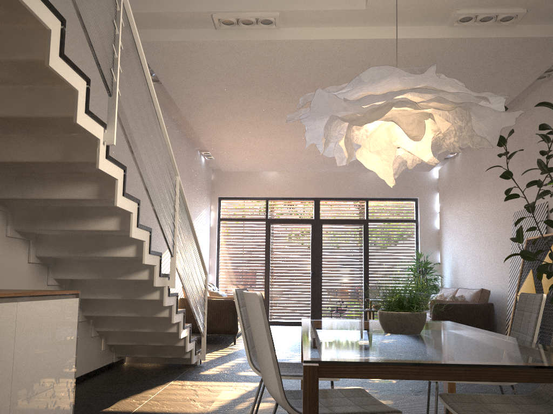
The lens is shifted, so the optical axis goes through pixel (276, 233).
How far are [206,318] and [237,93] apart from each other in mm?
2936

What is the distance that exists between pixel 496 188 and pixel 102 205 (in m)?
6.34

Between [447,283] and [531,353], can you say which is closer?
[531,353]

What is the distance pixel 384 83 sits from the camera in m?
2.25

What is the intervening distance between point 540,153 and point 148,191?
153 inches

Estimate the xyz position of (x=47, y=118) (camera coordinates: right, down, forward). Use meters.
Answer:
(-1.22, -0.61, 2.55)

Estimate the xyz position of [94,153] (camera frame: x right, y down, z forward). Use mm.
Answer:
(-1062, -468, 2794)

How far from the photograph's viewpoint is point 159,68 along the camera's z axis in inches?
219

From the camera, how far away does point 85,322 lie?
4.58 meters

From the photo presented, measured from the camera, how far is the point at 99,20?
259 centimetres

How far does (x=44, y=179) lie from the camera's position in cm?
310

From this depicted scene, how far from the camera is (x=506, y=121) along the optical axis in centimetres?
230

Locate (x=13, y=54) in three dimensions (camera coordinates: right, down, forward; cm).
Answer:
(-124, -84, 225)

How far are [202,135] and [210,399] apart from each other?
205 inches

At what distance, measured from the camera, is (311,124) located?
2468 millimetres

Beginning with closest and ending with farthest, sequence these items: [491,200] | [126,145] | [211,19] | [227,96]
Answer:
[211,19] < [126,145] < [227,96] < [491,200]

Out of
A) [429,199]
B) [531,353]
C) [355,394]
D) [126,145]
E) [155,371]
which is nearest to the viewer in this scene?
[531,353]

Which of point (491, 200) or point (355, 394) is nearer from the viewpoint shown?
point (355, 394)

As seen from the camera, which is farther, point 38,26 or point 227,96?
point 227,96

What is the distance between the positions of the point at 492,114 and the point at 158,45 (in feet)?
12.6

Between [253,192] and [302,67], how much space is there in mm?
5597

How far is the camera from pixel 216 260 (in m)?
10.9

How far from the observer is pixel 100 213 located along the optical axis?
3360 mm
